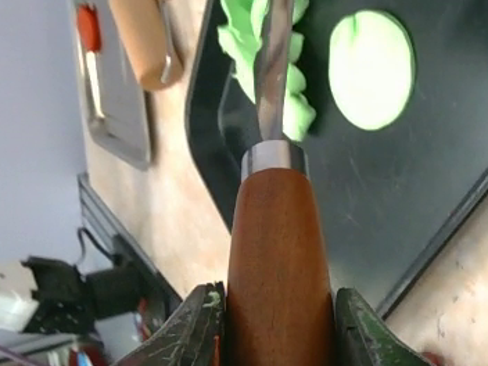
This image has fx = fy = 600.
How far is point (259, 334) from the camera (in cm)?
12.3
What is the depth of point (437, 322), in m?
0.305
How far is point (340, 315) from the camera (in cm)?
12.6
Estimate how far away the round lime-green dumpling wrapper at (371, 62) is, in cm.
29.7
